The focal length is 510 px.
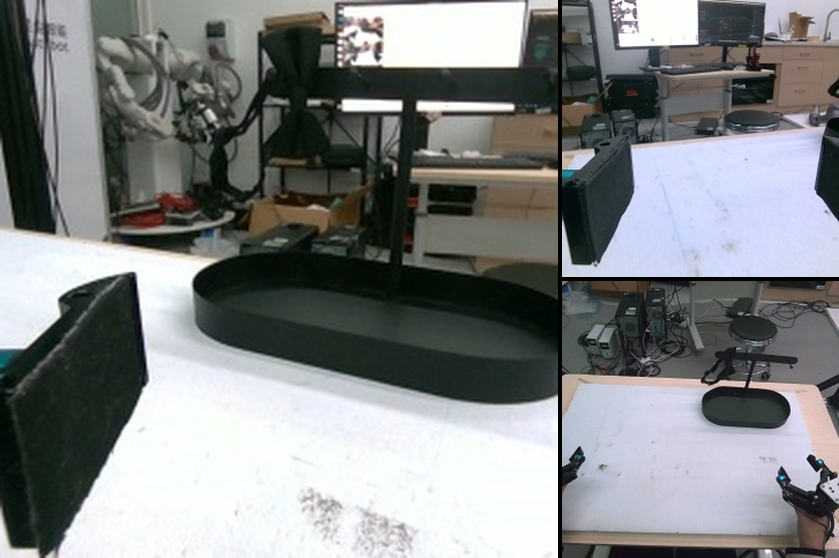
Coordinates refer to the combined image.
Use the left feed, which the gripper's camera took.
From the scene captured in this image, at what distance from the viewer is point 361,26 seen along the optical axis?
1.636 m

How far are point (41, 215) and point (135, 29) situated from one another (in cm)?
257.4

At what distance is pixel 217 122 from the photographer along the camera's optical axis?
3.106 m

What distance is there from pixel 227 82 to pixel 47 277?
3.211 metres

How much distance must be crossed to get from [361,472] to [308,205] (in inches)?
107.51

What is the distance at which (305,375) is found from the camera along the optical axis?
1.054 ft

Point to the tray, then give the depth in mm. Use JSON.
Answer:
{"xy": [387, 317], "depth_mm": 411}

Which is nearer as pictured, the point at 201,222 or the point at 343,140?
the point at 201,222

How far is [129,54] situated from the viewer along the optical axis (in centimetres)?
292.1

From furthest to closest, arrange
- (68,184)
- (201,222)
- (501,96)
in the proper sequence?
1. (201,222)
2. (68,184)
3. (501,96)

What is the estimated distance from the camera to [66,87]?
7.805ft

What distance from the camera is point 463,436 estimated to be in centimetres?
26.0

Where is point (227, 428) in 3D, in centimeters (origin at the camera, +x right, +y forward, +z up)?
(-2.7, 26.8, -7.9)

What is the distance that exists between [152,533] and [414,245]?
177.0cm

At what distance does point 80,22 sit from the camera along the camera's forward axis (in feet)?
7.850

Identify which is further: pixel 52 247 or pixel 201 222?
pixel 201 222

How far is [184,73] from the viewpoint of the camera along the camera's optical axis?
10.244ft

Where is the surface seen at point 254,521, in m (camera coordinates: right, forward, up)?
(-0.010, 0.207, -0.100)
